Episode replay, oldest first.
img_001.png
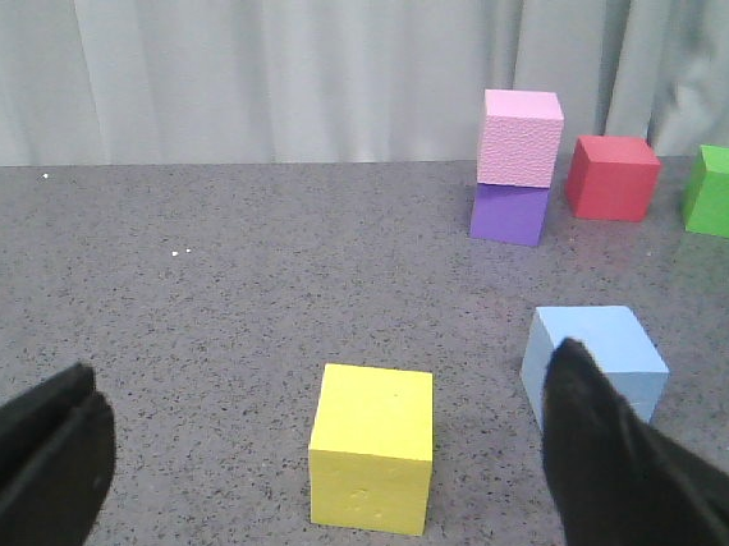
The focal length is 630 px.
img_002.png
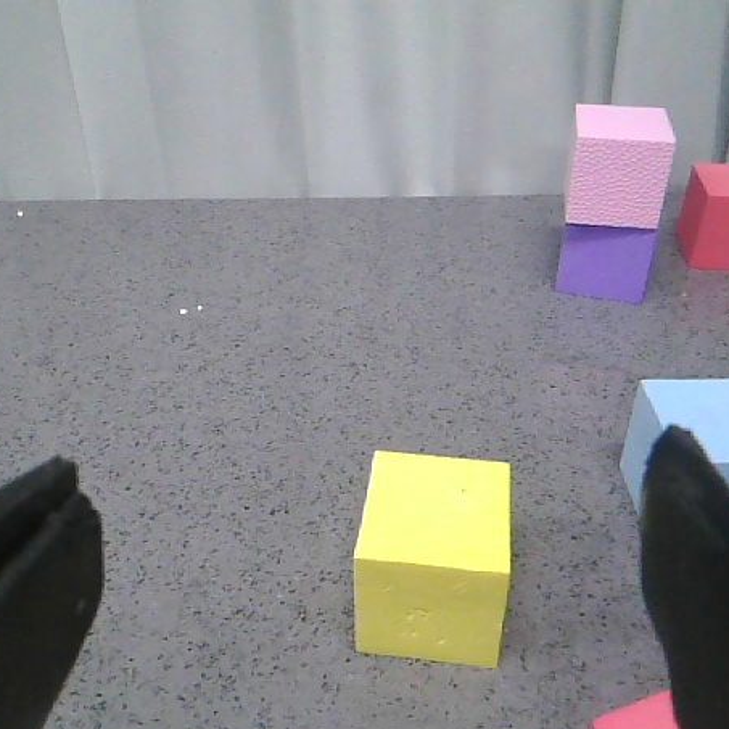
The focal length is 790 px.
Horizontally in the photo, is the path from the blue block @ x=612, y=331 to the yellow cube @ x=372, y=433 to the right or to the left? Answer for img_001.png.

Left.

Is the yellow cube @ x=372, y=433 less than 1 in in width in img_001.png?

Nope.

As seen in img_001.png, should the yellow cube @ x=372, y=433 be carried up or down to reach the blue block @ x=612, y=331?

Up.

